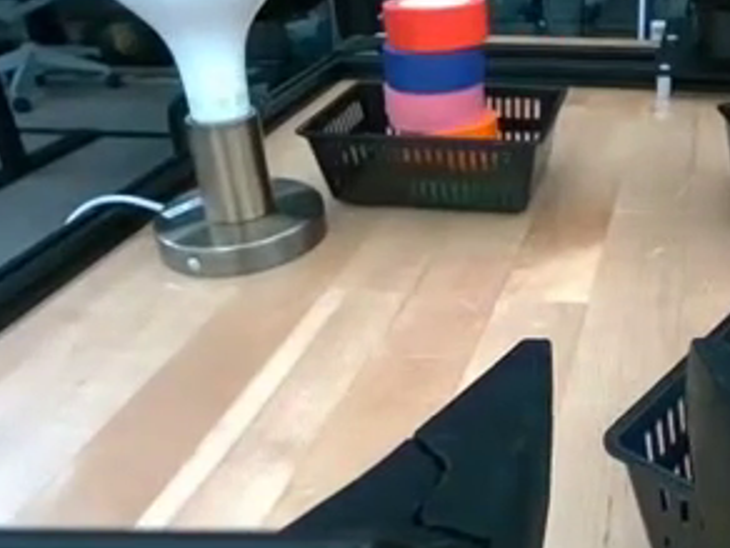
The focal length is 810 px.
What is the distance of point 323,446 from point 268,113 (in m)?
0.414

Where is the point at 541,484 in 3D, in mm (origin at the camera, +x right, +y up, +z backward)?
(19, -22, -84)

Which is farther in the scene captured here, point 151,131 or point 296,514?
point 151,131

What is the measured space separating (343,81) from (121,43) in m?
3.392

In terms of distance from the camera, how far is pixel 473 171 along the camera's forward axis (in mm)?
490

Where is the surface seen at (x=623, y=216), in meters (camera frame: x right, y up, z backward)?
(0.160, 0.035, -0.481)

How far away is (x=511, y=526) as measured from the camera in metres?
0.067

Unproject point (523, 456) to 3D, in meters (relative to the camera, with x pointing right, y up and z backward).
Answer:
(0.014, -0.016, -0.072)

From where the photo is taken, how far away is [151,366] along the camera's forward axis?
41.1 centimetres

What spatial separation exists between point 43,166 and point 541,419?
341.7 cm

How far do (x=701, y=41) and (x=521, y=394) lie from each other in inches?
26.55

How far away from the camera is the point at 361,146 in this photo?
0.508 m

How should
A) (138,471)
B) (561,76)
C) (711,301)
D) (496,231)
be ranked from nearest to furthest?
(138,471), (711,301), (496,231), (561,76)

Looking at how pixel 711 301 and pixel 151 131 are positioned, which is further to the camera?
pixel 151 131

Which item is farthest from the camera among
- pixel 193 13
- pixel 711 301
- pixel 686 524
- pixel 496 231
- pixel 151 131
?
pixel 151 131

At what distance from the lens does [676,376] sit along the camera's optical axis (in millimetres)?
262

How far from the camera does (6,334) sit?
0.455 m

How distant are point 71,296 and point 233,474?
0.191 metres

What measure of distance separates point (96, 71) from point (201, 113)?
399.1 cm

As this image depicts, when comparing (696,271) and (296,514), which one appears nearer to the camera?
(296,514)

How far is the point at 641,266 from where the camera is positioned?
42.8 cm

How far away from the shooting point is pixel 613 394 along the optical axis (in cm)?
34.2

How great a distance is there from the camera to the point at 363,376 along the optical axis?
1.241 feet
